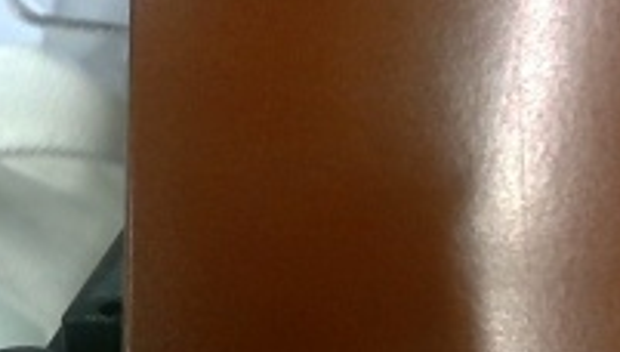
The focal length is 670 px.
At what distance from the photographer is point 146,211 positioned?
69 millimetres

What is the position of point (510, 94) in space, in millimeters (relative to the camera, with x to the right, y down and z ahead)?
(20, -8, 70)

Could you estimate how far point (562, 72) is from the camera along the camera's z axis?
70mm

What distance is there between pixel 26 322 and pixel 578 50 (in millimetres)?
217

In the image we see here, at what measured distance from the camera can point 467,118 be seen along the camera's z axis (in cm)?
7.0

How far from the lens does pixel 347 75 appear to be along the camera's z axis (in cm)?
7.0

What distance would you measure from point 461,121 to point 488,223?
11 mm

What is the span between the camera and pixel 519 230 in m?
0.068

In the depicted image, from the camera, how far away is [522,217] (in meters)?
0.068

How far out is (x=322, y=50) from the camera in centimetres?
7.1

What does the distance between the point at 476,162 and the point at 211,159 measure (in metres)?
0.027

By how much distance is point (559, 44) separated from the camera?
7.0 cm

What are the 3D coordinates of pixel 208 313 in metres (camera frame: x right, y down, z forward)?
(-0.011, 0.014, 0.068)

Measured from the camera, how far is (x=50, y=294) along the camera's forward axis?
0.760 ft

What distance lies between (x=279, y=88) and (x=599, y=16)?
3.4cm

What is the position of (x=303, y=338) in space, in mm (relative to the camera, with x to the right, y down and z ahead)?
(-1, 17, 67)

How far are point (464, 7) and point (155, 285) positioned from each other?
0.043 metres

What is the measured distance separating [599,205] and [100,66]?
219 mm
